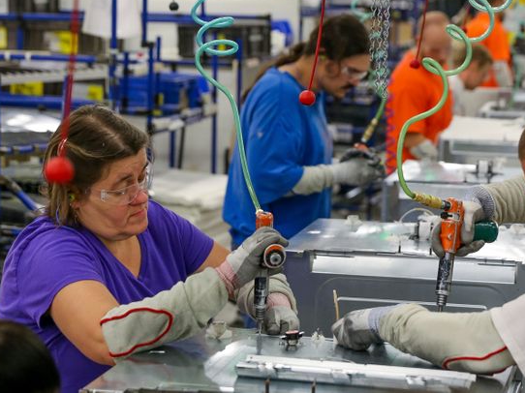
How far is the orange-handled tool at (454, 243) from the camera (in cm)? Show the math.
Opposite edges: (455, 198), (442, 311)
Physical size across the line of sight ~ 26.2 cm
Size in the image = sqrt((455 - 442)**2 + (311 - 198)**2) = 114 px
Focal length ~ 1030 px
Distance from the camera = focal length * physical size / size in the image = 1030 * 26.2 / 114 = 236.7 cm
